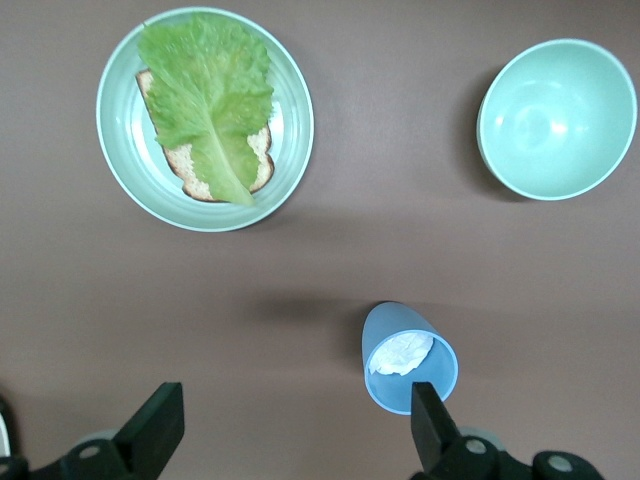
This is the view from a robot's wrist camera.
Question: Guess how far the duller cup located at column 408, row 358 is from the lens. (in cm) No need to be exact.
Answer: 38 cm

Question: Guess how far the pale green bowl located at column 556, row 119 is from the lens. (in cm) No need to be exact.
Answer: 37 cm

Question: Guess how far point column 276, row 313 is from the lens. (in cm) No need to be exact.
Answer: 42 cm

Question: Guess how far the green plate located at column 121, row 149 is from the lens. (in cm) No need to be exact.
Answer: 37 cm

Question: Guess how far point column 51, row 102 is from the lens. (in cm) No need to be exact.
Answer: 37 cm

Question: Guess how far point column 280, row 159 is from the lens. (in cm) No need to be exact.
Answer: 38 cm

